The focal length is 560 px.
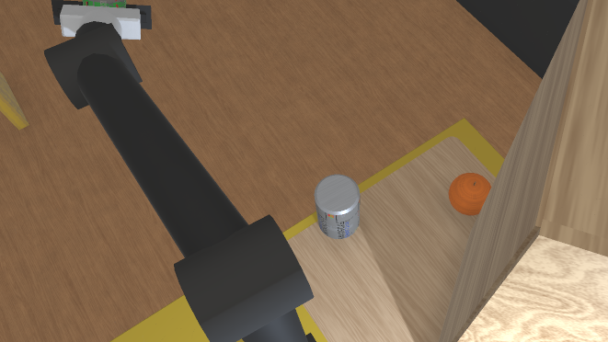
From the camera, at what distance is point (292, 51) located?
7.821 ft

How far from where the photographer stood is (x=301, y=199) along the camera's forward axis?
2039 mm

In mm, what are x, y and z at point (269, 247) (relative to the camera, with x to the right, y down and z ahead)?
(-23, 52, 379)

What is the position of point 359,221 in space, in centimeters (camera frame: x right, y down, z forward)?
(9.7, 8.8, 96.9)

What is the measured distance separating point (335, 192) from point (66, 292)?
1405mm

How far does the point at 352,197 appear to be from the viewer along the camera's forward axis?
2.916 feet

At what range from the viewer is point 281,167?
6.928 feet

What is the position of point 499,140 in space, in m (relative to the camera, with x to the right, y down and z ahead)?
(0.751, -0.118, 2.091)

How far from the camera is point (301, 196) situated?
2046 millimetres

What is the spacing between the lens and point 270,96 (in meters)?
2.28

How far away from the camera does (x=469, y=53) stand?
2304 millimetres

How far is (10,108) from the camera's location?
2189 mm

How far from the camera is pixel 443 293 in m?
0.91
